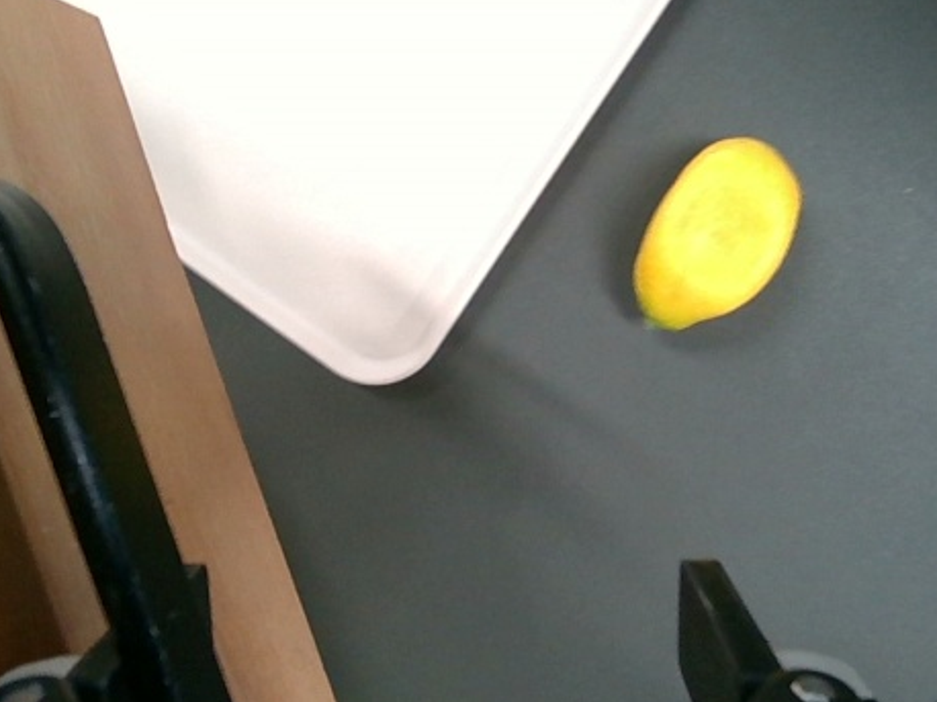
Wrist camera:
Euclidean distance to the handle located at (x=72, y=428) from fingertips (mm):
76
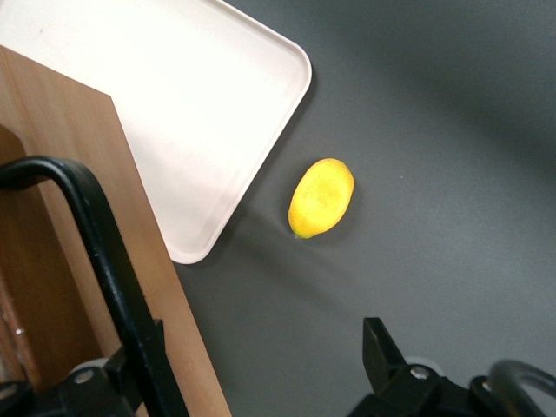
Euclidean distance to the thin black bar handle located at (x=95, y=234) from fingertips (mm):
83
